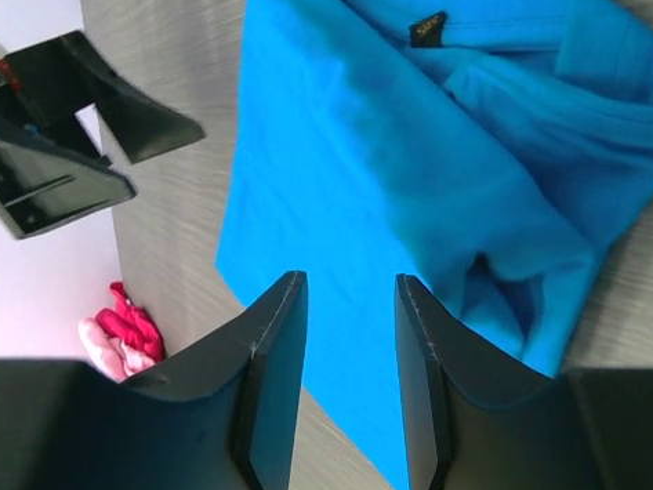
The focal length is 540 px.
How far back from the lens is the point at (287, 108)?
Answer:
264 millimeters
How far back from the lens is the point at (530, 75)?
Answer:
162 millimeters
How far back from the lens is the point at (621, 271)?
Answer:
167 millimeters
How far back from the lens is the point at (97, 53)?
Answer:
384 millimeters
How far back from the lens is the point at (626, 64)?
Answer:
141 millimeters
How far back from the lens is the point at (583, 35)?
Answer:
147 millimeters
